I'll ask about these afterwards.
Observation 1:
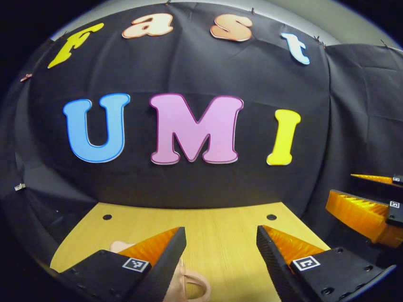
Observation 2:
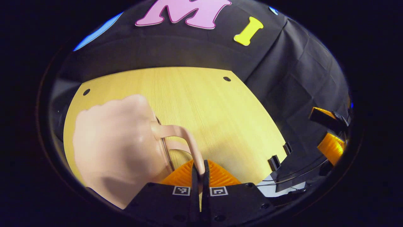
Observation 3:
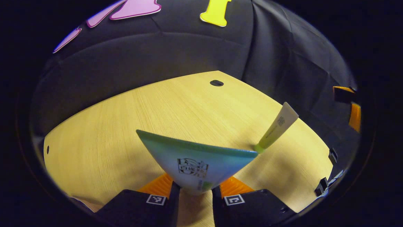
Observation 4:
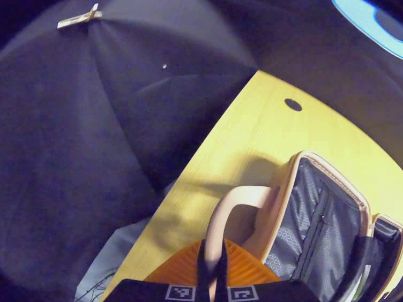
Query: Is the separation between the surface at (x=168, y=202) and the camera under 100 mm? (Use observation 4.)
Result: No
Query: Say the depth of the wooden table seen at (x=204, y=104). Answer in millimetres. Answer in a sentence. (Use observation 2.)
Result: The camera is 368 mm from the wooden table seen at (x=204, y=104).
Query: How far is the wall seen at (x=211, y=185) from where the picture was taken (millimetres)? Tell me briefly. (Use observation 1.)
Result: About 650 mm.
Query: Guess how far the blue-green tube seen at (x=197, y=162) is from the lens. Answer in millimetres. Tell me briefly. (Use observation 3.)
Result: Estimated at 60 mm.
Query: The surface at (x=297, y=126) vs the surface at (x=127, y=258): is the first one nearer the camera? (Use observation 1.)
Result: No
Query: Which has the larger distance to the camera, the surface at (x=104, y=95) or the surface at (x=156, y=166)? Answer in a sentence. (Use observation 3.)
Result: The surface at (x=104, y=95) is the farther one.
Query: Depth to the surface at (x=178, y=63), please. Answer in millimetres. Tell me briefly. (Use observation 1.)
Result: 480 mm.
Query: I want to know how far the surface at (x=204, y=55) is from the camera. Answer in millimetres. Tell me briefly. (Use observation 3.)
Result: Roughly 393 mm from the viewpoint.
